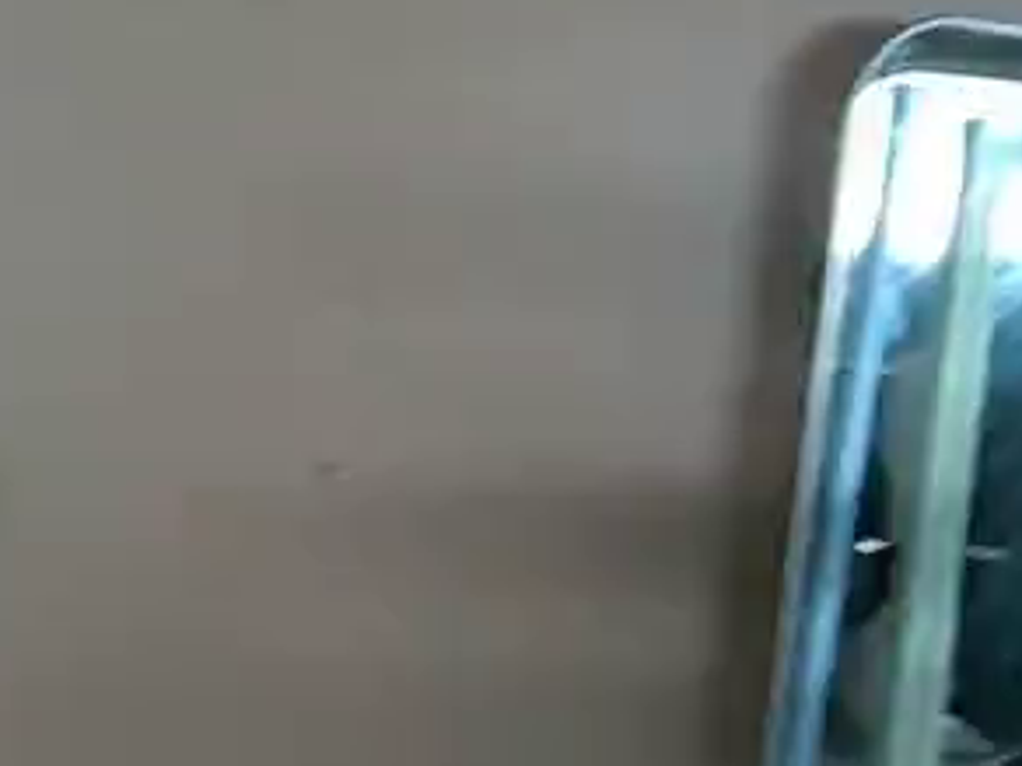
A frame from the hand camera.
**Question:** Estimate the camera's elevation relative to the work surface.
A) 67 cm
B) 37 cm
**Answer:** B) 37 cm

